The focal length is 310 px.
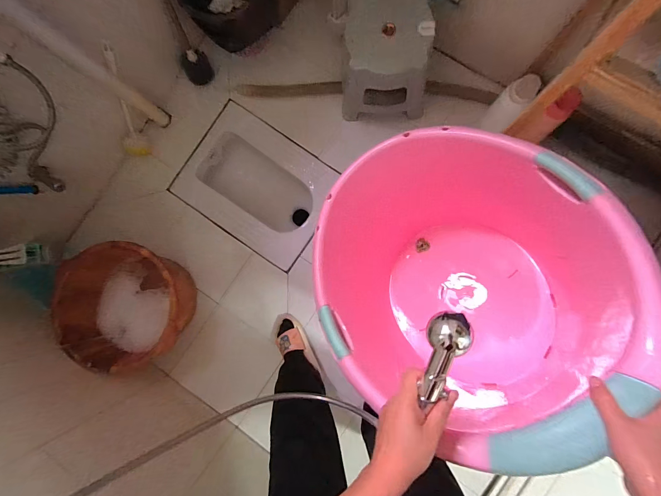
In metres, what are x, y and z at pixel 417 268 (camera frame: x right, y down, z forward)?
(0.284, 0.068, 1.017)

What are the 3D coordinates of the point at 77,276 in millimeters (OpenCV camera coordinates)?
(-752, 84, 921)

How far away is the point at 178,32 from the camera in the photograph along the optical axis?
1.002m

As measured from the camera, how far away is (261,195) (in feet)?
3.918

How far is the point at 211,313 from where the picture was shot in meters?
1.111

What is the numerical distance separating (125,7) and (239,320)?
100.8cm

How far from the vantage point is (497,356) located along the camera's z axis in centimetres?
87.5

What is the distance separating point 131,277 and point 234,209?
1.359 ft

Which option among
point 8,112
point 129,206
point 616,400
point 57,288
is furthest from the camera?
point 129,206

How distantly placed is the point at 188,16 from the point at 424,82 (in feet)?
2.550

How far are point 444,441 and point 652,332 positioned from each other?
27.0 cm

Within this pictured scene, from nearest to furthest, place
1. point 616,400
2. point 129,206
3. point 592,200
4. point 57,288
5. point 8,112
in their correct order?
point 616,400 → point 592,200 → point 8,112 → point 57,288 → point 129,206

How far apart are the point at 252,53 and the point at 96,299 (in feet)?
3.202

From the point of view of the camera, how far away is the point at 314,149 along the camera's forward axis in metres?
1.128

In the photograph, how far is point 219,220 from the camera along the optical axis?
1.154 m

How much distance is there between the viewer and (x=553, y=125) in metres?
0.799

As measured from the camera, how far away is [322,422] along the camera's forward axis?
749mm

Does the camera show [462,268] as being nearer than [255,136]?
Yes

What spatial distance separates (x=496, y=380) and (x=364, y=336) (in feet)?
1.293

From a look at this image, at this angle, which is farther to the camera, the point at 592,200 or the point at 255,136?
the point at 255,136

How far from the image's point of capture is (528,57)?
955 mm

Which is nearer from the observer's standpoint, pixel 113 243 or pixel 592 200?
pixel 592 200

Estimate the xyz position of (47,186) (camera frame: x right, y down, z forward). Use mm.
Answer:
(-846, -183, 929)
